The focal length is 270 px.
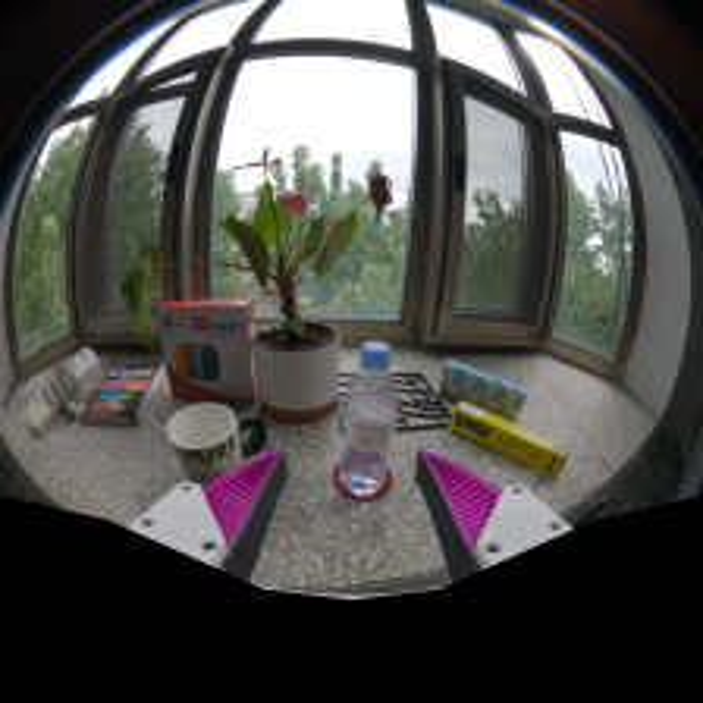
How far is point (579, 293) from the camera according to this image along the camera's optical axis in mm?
840

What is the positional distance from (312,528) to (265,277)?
1.261ft

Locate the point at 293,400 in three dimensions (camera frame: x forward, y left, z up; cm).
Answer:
(47.8, 10.5, -8.9)

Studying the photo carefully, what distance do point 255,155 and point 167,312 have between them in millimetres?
550

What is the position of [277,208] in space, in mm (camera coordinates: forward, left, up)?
(471, 145, 277)

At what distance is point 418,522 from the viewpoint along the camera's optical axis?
306mm

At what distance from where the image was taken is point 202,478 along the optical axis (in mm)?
255

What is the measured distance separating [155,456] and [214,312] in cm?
29.3

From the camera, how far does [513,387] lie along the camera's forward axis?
49.5cm

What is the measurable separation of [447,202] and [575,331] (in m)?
0.81

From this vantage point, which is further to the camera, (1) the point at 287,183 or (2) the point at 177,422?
(1) the point at 287,183

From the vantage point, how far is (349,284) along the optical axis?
2.809ft

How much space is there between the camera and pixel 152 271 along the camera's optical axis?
0.42 m

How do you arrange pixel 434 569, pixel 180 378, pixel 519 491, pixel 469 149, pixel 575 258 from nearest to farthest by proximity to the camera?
pixel 519 491, pixel 434 569, pixel 180 378, pixel 469 149, pixel 575 258

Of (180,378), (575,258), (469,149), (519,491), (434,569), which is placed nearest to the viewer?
(519,491)

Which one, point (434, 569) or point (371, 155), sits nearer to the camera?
point (434, 569)

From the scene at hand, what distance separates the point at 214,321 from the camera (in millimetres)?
479

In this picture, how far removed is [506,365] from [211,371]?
87.0 centimetres

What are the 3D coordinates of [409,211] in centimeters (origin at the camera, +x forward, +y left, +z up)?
(77.8, -18.2, 43.9)

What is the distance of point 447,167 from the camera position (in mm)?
633

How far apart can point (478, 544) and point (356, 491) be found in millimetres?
313

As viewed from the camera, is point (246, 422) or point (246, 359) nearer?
point (246, 422)

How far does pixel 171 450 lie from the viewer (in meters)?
0.38
